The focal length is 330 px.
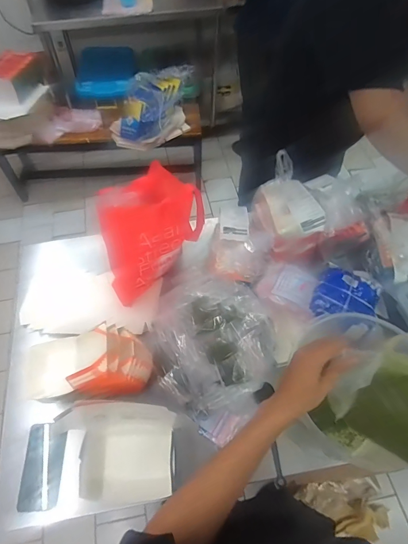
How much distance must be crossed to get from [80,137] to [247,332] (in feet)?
5.30

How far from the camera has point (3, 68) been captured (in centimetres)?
153.4

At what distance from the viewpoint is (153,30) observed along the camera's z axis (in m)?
2.06

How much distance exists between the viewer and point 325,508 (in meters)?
1.21

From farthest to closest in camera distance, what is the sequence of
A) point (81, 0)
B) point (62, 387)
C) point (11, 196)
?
1. point (11, 196)
2. point (81, 0)
3. point (62, 387)

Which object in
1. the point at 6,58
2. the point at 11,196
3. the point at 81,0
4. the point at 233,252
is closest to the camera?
the point at 233,252

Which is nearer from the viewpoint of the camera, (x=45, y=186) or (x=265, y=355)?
(x=265, y=355)

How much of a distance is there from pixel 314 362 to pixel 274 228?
1.527ft

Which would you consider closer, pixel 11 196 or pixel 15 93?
pixel 15 93

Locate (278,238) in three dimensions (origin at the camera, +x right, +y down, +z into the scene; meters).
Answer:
(0.196, -0.087, 0.881)

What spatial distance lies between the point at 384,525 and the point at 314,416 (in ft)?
3.20

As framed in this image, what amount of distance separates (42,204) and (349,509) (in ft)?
7.64

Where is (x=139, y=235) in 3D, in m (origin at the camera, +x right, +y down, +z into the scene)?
(-0.140, -0.079, 0.706)

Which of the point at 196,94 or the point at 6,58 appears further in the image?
the point at 196,94

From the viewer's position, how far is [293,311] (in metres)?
0.81

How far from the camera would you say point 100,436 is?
67.8 centimetres

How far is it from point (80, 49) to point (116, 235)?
223.8 centimetres

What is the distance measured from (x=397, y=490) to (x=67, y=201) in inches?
93.96

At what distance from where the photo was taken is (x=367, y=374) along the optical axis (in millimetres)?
486

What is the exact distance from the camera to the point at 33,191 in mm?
2249

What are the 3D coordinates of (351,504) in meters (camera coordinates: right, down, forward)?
(0.557, 0.879, 1.250)

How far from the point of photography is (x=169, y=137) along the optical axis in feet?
6.09

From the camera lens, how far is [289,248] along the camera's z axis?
2.862ft
